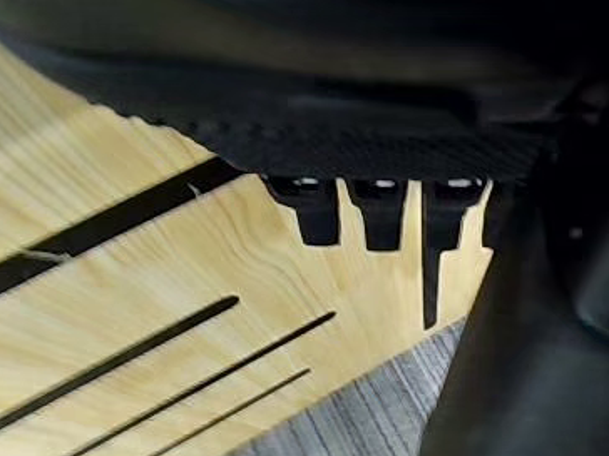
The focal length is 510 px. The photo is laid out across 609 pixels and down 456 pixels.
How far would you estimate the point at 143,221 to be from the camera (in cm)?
20.5

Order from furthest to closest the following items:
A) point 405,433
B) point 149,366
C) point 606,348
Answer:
point 405,433, point 149,366, point 606,348

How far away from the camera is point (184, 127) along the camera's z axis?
0.263 ft

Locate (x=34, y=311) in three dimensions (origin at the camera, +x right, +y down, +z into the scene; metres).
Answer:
(-0.101, 0.034, 0.222)

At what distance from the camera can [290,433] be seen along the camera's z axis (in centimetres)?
60.4

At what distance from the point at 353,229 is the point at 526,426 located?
0.223 m

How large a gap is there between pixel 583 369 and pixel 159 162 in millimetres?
157

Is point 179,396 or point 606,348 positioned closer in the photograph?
point 606,348

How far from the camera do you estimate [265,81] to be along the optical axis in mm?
58

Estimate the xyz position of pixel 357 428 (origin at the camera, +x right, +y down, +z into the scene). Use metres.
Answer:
(0.060, 0.239, 0.586)

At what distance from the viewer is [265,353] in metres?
0.370

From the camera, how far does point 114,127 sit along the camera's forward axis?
0.535ft

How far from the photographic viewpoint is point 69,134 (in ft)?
0.523

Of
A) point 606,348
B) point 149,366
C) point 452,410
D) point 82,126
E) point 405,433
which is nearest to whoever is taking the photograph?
point 606,348

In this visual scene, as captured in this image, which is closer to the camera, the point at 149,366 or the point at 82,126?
the point at 82,126

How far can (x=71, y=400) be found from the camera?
294 mm

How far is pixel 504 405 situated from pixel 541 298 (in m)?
0.015

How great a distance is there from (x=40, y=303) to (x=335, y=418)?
0.447m

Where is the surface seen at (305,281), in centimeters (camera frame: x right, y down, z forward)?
(0.1, 3.1, 30.2)

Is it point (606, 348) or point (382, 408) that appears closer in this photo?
point (606, 348)

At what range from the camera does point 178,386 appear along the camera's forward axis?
0.346 m

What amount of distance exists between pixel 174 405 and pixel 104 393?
0.072 meters
